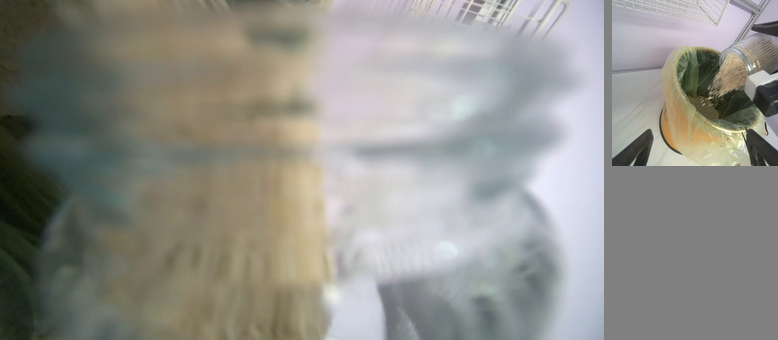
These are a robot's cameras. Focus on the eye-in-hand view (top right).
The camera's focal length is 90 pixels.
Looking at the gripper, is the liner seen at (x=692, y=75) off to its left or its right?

left

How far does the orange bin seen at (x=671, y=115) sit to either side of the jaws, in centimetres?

5cm to the left

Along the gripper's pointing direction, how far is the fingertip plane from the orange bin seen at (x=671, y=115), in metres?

0.06m

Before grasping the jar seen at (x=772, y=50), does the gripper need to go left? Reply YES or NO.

NO

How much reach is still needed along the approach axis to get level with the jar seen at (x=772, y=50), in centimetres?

8cm

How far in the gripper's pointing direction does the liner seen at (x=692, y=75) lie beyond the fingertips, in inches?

9in

